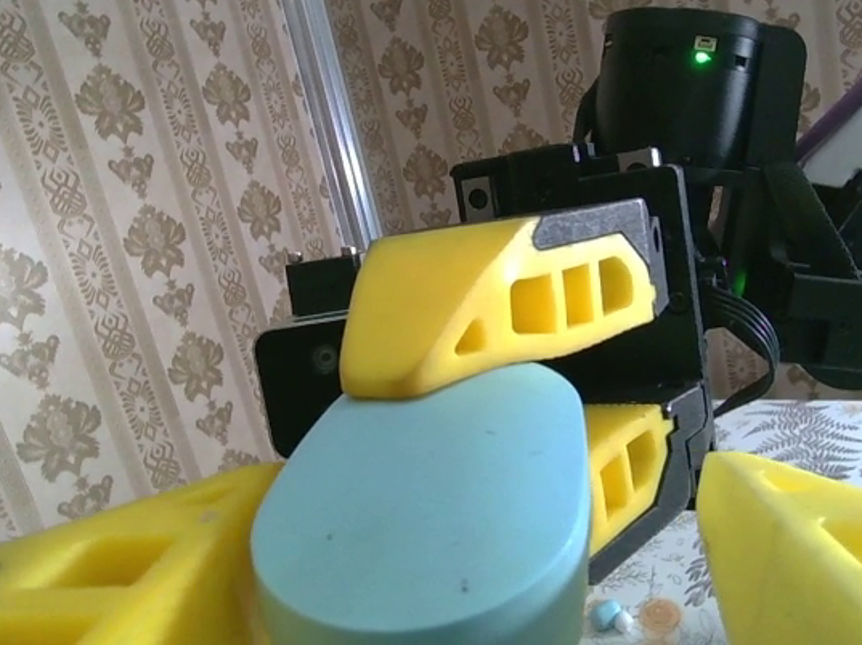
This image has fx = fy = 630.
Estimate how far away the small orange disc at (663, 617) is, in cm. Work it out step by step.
Physical size ≈ 2.9 cm
Edges: (638, 617), (683, 617)
Size in pixels = 683 − 638 = 45 px
Distance from the camera = focal length × physical size / size in pixels = 630 × 2.9 / 45 = 40.6 cm
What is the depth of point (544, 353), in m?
0.108
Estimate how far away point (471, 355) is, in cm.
9.6
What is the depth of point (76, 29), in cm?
56.7
